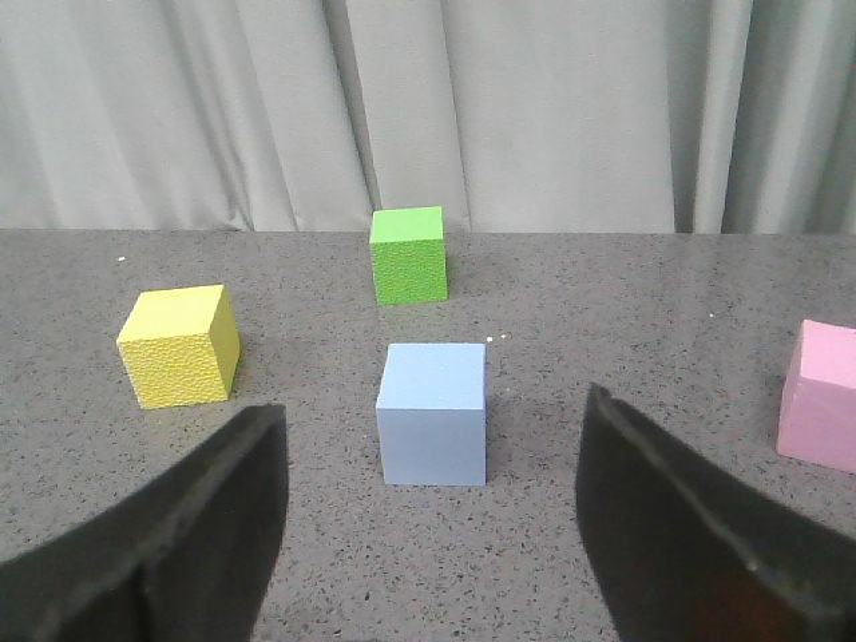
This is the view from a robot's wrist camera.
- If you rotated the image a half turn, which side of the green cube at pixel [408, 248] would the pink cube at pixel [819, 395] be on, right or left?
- Left.
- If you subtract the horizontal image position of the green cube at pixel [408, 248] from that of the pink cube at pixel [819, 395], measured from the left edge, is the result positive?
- Yes.
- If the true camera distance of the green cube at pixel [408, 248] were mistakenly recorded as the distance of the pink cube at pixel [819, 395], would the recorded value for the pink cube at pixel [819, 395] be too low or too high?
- Too high.
